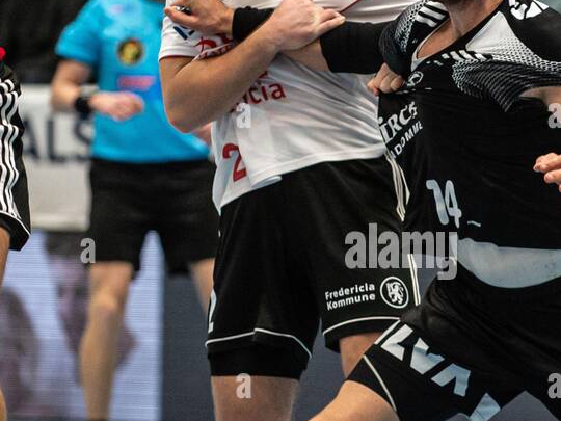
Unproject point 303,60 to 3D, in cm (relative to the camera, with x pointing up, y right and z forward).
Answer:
(40, 6, 547)

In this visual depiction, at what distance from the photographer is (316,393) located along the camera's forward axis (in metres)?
11.4

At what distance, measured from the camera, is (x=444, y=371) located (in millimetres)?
5128

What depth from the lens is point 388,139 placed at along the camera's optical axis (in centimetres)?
561

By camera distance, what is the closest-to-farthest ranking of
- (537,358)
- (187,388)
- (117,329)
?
(537,358), (117,329), (187,388)

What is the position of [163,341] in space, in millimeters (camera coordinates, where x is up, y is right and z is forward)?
(-772, -689, 12032)

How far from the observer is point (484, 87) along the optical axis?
5.07m

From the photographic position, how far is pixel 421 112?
5285mm

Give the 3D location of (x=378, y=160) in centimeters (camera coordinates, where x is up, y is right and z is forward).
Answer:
(14, 27, 568)

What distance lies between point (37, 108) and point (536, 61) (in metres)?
7.55

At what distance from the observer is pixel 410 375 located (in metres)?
5.12

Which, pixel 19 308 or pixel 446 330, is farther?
pixel 19 308

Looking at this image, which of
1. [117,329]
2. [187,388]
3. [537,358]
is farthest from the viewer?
[187,388]

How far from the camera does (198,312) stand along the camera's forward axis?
39.2 ft

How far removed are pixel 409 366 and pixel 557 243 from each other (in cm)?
49

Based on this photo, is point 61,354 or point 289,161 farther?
point 61,354

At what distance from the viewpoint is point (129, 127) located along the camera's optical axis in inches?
373

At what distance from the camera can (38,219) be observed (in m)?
12.2

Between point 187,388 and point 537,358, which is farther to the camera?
point 187,388

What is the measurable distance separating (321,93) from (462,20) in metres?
0.62

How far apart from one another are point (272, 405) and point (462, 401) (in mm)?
635

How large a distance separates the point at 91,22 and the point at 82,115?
1.56ft

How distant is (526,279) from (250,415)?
91cm
